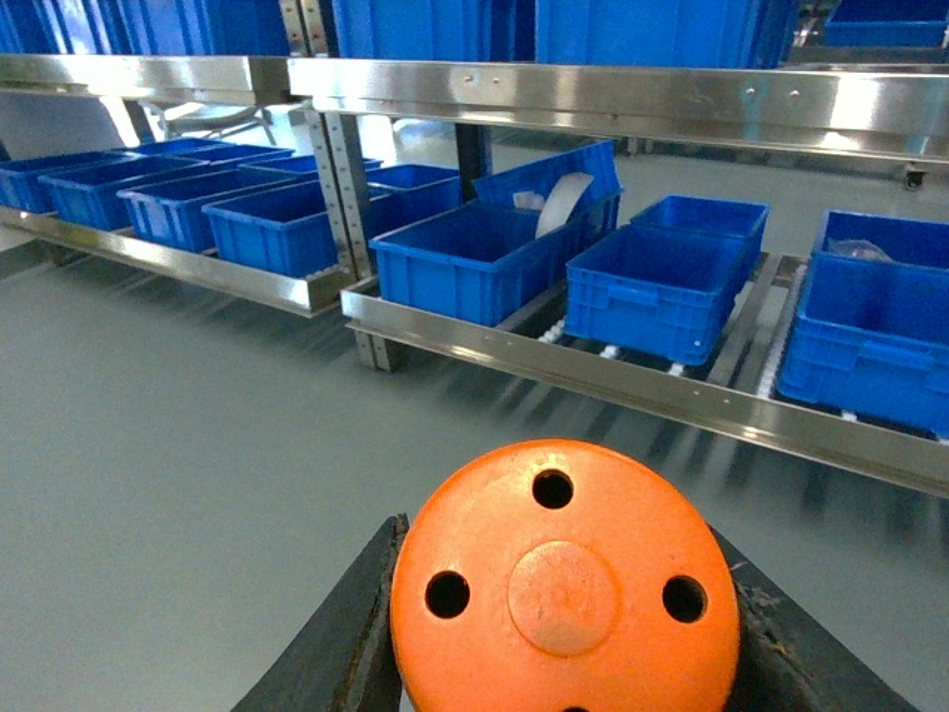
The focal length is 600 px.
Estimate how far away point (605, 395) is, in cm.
126.3
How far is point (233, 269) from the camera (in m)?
1.76
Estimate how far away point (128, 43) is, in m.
1.54
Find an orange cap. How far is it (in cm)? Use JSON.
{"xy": [564, 586], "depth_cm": 6.9}
